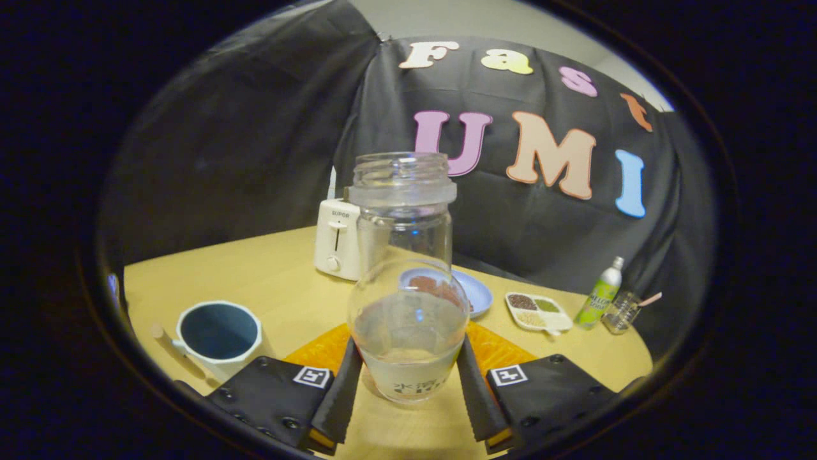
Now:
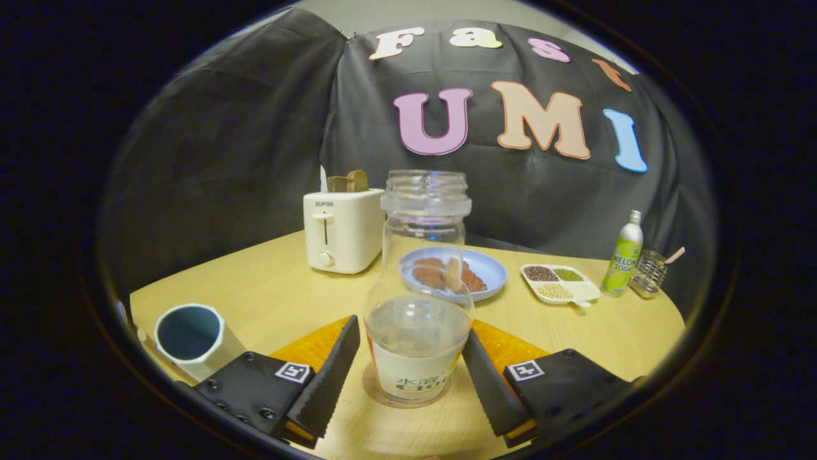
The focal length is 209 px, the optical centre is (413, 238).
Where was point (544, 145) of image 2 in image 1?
[549, 182]
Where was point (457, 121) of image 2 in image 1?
[472, 145]
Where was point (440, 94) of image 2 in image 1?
[461, 116]
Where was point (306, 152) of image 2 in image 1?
[322, 153]
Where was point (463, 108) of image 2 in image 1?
[480, 133]
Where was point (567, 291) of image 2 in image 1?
[542, 320]
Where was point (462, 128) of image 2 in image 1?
[475, 153]
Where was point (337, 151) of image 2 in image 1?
[351, 155]
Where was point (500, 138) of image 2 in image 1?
[509, 169]
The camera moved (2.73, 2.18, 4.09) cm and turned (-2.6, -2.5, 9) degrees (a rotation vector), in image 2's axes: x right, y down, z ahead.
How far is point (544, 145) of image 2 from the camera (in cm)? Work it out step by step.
Same point in image 1: (549, 182)
Lens distortion: too large to triangulate
Depth by eye ~ 53.1 cm
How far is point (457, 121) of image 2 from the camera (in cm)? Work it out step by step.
Same point in image 1: (472, 145)
Lens distortion: too large to triangulate
Depth by eye ~ 63.1 cm
